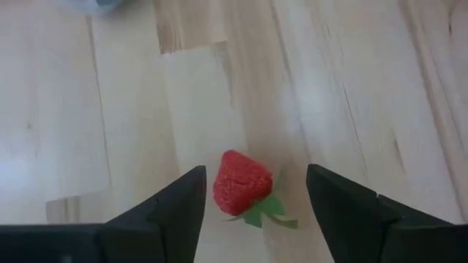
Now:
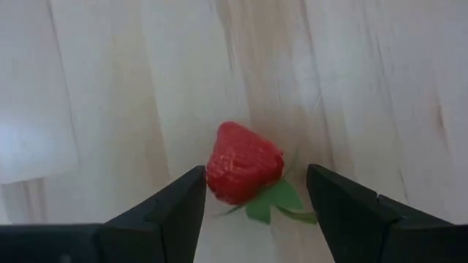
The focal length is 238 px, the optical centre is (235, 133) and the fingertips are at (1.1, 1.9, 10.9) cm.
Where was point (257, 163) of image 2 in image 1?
[252, 181]
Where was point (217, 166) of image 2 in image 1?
[221, 184]
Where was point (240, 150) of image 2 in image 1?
[239, 172]
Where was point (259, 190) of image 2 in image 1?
[253, 202]
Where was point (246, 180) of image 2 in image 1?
[244, 194]
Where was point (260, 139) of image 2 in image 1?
[254, 163]
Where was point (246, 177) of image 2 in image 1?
[244, 192]
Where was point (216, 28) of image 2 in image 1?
[221, 77]
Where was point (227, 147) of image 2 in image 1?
[229, 169]
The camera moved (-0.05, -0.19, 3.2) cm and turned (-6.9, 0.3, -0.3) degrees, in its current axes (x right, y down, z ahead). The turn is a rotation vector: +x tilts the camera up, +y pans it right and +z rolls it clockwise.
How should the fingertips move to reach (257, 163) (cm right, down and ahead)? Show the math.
Same point in image 1: (252, 181)
Lens distortion: small
Corrected for the turn = (252, 181) rotated by (6.9, -0.3, 0.3) degrees = (250, 152)
Parallax in y = 152 - 163 = -11 px
Pixels from centre = 152 - 133 = 19 px
Depth = (focal length * move down - pixels from centre * move ahead) / parallax = (238 * (-0.19) - 19 * 3.2) / (-11) = (-45.22 - 60.8) / (-11) = -106.02 / (-11) = 9.6 cm
Right of the camera = (x - centre x) * depth / focal length = (257 - 235) * 9.6 / 238 = 0.9 cm
Down from the camera = (y - centre y) * depth / focal length = (163 - 133) * 9.6 / 238 = 1.2 cm
Offset = (right, down, depth) - fingertips = (0.9, 1.2, 9.6) - (1.1, 1.9, 10.9) = (-0.2, -0.7, -1.3) cm
If I closed now, would that point be between the fingertips? maybe
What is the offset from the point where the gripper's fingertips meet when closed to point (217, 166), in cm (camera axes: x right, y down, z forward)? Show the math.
Same point in image 1: (221, 184)
Lens distortion: small, but there's too little parallax to triangulate reliably
Depth ≈ 9.7 cm
Right of the camera = (x - centre x) * depth / focal length = (217 - 235) * 9.7 / 238 = -0.7 cm
Down from the camera = (y - centre y) * depth / focal length = (166 - 133) * 9.7 / 238 = 1.3 cm
Offset = (right, down, depth) - fingertips = (-0.7, 1.3, 9.7) - (1.1, 1.9, 10.9) = (-1.8, -0.6, -1.2) cm
If I closed now, would that point be between the fingertips? yes
